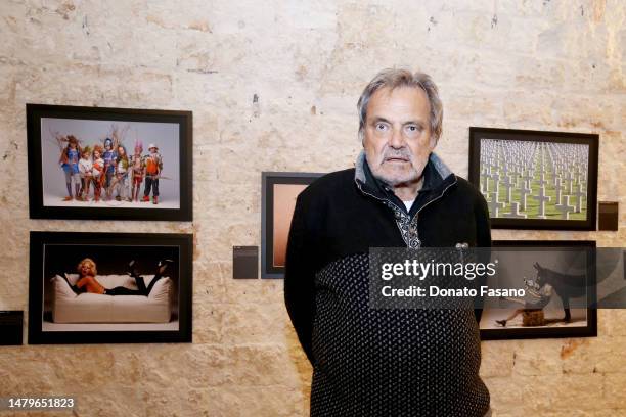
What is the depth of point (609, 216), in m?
2.37
